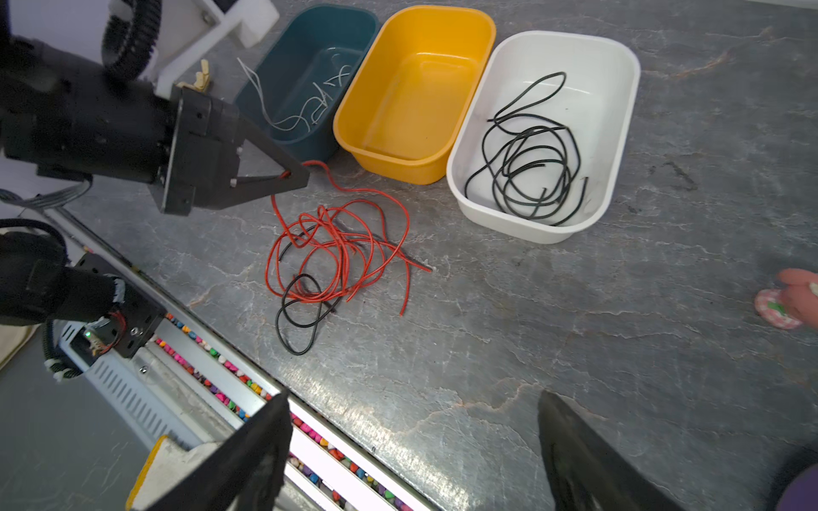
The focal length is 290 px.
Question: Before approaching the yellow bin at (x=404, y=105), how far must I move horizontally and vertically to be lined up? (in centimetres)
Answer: left by 1, then up by 7

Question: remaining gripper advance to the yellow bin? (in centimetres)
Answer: 42

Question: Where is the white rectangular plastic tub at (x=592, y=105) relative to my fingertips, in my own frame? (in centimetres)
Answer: right by 24, then up by 7, then forward by 35

